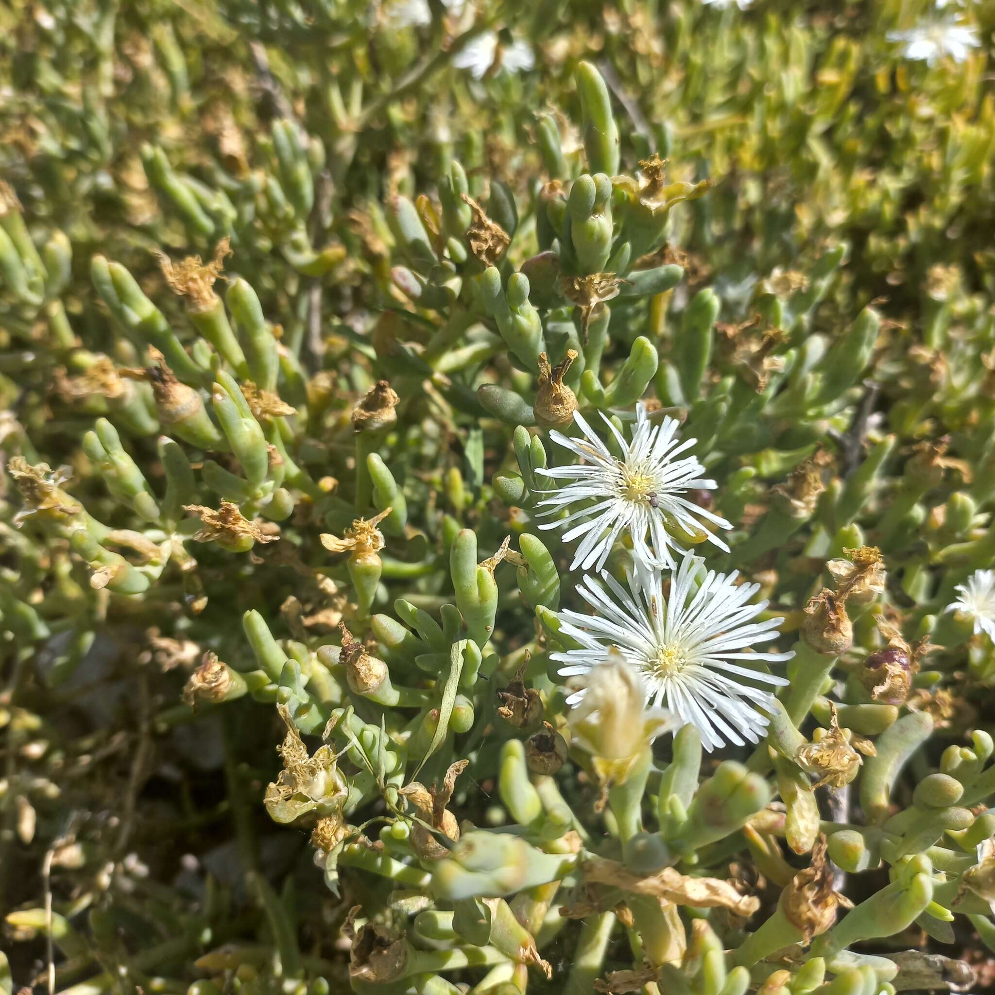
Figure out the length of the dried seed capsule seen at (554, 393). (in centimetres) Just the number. 1.1
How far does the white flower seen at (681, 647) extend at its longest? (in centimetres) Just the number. 2.9
